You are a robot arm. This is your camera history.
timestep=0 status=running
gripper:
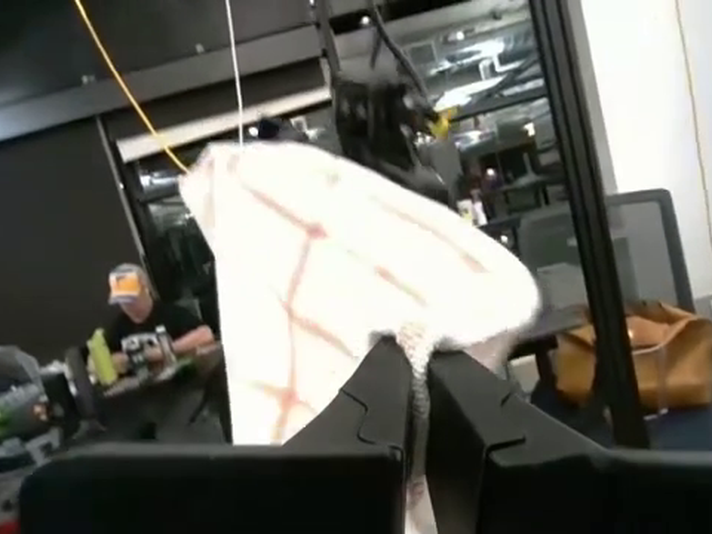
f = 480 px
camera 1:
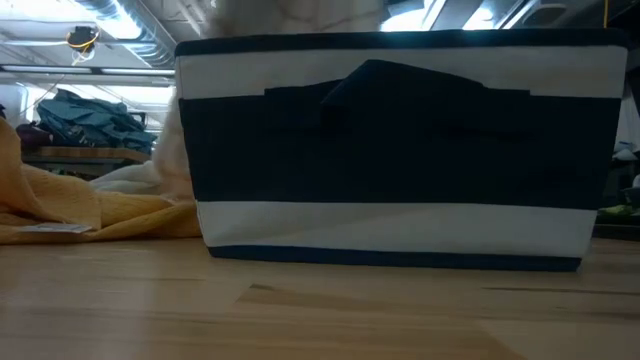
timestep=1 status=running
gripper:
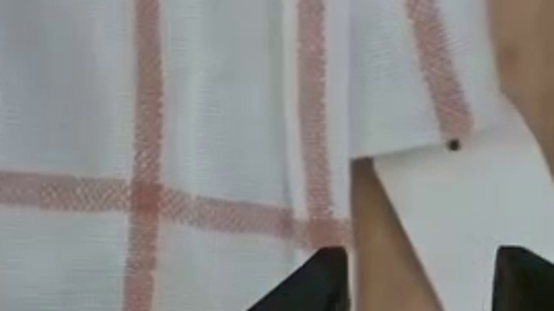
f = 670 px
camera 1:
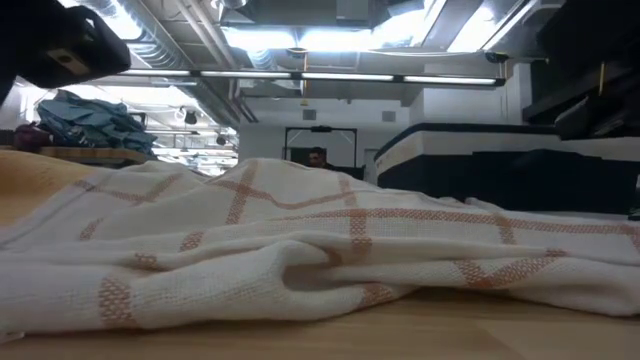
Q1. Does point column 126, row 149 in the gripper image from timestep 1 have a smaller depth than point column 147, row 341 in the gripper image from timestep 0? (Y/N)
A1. Y.

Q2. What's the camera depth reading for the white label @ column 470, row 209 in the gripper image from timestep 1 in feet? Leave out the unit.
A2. 0.5

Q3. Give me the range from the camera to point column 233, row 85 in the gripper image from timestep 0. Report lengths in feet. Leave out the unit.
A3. 10.4

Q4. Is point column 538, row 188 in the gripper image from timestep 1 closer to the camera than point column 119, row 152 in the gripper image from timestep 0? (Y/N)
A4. Y.

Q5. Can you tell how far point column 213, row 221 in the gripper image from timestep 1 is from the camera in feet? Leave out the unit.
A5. 0.5

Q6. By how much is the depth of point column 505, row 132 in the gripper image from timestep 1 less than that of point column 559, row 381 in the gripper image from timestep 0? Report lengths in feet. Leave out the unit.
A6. 4.1

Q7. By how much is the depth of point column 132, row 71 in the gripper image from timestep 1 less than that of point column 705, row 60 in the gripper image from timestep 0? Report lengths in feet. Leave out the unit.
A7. 8.5

